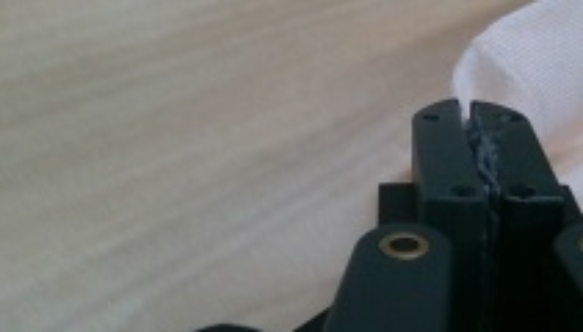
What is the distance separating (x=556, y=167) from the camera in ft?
0.414

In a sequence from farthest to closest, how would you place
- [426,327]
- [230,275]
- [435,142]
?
1. [230,275]
2. [435,142]
3. [426,327]

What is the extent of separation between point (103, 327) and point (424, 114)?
6.7 cm

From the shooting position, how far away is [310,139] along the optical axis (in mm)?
134

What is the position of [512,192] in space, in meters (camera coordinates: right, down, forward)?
(0.031, 0.004, 0.081)

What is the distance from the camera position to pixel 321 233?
4.88 inches

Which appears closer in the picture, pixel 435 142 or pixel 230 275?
pixel 435 142

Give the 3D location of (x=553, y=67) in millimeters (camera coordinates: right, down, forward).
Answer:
(57, -22, 123)

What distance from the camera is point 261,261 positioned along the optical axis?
12.0cm

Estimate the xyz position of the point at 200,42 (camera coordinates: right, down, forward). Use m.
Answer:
(-0.020, -0.028, 0.143)

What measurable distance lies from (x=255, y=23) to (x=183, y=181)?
0.148 ft

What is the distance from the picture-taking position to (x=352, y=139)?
13.6cm

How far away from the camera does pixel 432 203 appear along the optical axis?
80 mm

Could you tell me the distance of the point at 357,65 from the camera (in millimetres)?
146

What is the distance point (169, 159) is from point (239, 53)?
3.1cm

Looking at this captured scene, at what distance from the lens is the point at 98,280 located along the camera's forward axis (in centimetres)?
11.5

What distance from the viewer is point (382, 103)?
142mm

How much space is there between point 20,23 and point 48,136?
29mm

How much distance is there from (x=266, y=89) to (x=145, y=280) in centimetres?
4.9

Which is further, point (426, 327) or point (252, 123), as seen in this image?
point (252, 123)

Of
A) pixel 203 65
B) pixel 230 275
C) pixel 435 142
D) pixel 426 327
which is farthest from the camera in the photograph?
pixel 203 65

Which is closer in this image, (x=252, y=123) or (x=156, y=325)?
(x=156, y=325)

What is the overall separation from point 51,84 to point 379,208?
0.247 feet
